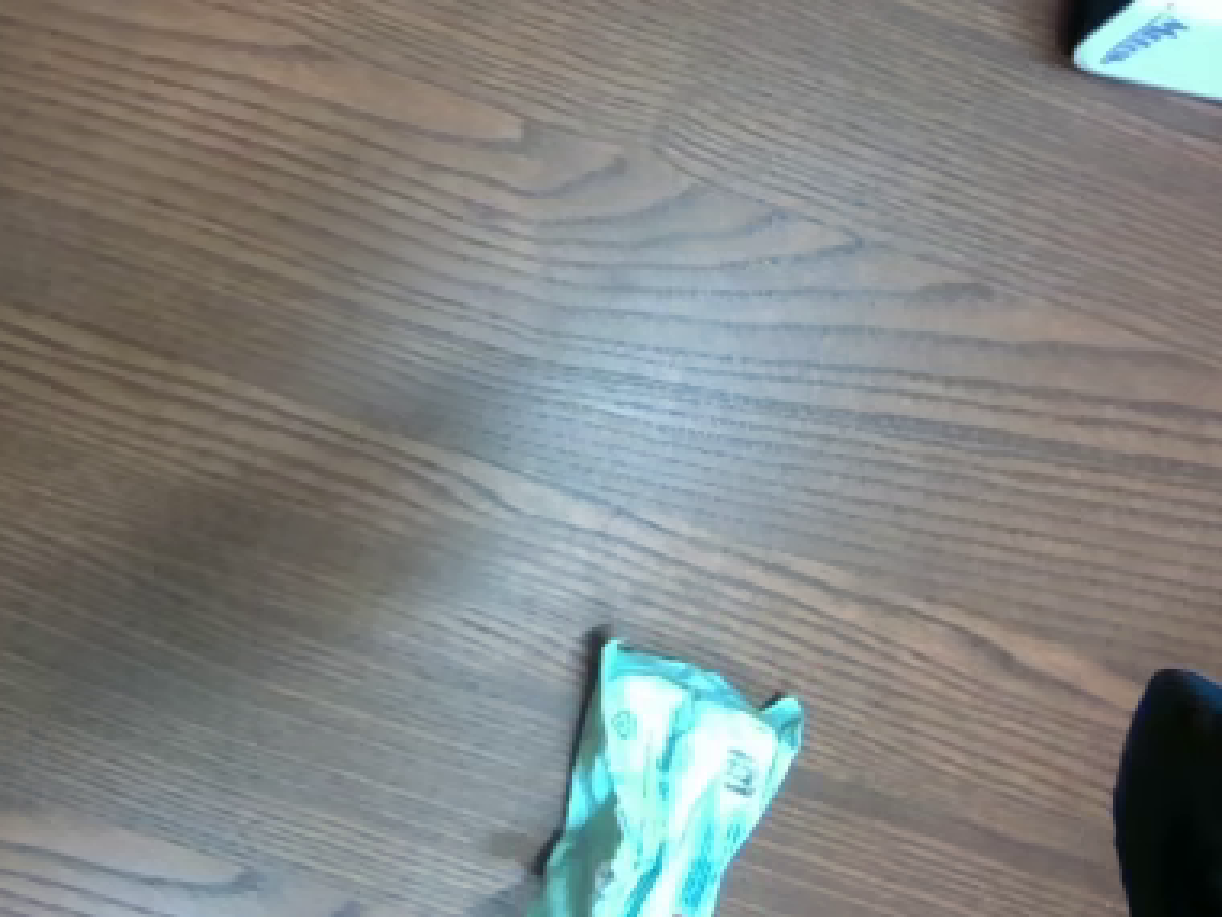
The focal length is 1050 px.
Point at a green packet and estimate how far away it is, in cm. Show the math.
Pixel: (689, 754)
Endpoints: (569, 794), (738, 846)
Size in pixels = √((738 − 569)² + (846 − 794)²) = 177 px
Real size ≈ 5.9 cm
Distance from the camera = focal length × real size ÷ size in pixels = 1050 × 5.9 ÷ 177 = 35.0 cm
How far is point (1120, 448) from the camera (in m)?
0.394
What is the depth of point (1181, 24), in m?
0.351
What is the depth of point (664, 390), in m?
0.381
